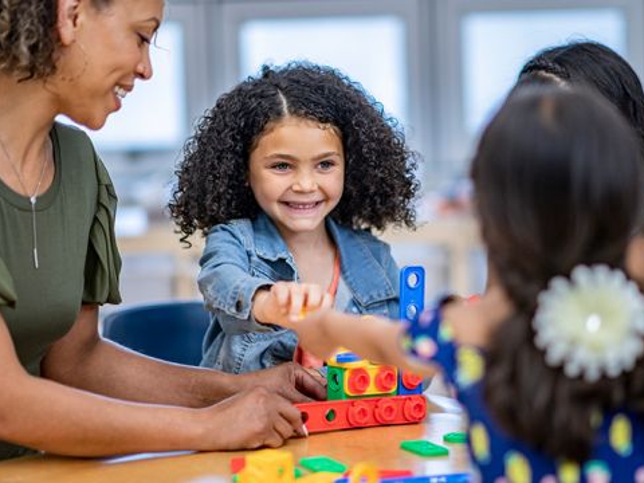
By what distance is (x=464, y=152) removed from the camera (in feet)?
18.7

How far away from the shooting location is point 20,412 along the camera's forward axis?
4.34ft

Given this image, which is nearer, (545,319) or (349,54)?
(545,319)

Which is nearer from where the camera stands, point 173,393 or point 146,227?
point 173,393

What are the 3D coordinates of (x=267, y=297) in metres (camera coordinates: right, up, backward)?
(-0.08, -0.08, -1.59)

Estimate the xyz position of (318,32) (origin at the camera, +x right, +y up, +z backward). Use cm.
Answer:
(-2, 106, -570)

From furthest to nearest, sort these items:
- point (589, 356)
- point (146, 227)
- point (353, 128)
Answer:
point (146, 227) > point (353, 128) > point (589, 356)

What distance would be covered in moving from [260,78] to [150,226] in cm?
317

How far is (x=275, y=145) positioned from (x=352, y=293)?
0.29m

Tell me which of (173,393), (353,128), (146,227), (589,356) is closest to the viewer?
(589,356)

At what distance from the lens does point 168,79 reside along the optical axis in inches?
227

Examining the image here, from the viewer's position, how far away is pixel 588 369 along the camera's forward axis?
1.05 metres

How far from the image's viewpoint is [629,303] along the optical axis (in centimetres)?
107

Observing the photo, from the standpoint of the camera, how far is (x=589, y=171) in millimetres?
1043

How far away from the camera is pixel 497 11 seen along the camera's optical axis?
5587 millimetres

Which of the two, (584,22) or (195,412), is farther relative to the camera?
(584,22)

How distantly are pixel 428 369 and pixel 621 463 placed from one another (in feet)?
0.74

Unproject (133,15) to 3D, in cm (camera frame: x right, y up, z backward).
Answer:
(-25, 30, -147)

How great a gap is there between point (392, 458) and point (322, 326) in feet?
0.68

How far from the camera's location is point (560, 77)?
1.90 meters

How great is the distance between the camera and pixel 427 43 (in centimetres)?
566

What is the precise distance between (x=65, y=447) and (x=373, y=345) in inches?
16.2

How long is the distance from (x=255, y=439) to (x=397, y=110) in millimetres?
4440
